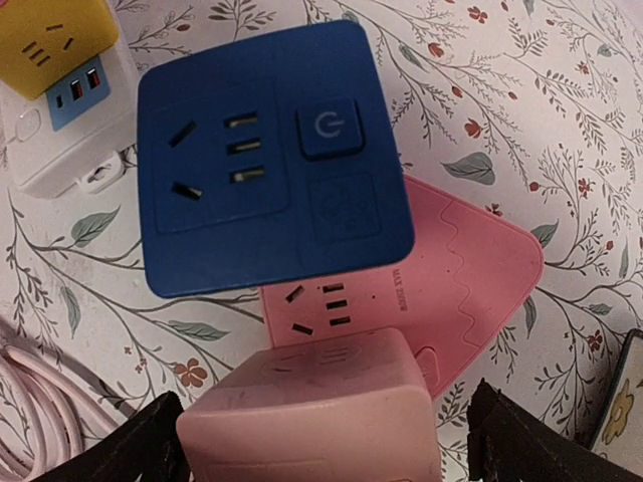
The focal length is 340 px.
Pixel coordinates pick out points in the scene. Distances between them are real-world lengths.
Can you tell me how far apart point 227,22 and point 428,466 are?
0.220m

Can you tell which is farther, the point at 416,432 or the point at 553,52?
the point at 553,52

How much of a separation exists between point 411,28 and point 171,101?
0.173m

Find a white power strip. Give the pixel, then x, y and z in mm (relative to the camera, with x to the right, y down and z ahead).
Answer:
(65, 151), at (-116, -40, 121)

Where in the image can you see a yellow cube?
(50, 40)

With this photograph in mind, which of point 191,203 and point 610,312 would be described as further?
point 610,312

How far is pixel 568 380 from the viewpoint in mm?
170

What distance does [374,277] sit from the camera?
12.3 cm

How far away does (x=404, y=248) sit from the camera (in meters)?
0.065

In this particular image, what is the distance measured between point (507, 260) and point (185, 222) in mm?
114

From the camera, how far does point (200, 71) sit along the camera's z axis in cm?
7.2

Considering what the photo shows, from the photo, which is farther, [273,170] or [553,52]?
[553,52]

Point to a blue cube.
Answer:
[266,151]

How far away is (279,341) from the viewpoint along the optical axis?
12.4cm

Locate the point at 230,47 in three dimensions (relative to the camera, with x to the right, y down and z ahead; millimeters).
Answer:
(-22, -46, 72)

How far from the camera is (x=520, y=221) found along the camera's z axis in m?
0.175

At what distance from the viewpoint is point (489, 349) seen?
165 mm

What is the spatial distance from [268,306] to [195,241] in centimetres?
6.3

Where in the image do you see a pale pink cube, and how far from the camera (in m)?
(311, 417), 0.064 m

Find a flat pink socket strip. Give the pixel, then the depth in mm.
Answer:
(472, 266), 122 mm

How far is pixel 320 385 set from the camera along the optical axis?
74mm

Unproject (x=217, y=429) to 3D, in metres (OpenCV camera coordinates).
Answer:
(-0.024, 0.042, 0.066)
